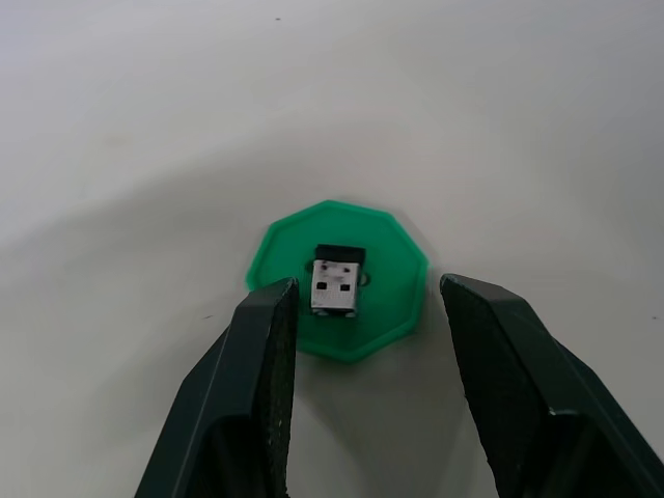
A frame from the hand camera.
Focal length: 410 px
Looking at this photo, is the point at <319, 313> or the point at <512, 352> farther from where the picture was taken?
Answer:
point at <319, 313>
How far is the point at <375, 275> located from the point at <512, 352> in centimetres? Roughly is fine. Number only.
Answer:
6
what's the real distance the point at <441, 308> to the green scalloped disc @ <338, 280>
Use centimetres. Roughly is fine. Number only.
Answer:
3
i need the depth for the green scalloped disc @ <338, 280>
Use centimetres. Roughly is fine. Number only.
Answer:
11
What's the length of the vector from the point at <397, 226> to the point at <333, 309> in centimetres? Roughly is fine. Number only.
Answer:
4
Is the point at <367, 277> more than 15 cm from where the picture was taken?
Answer:
No
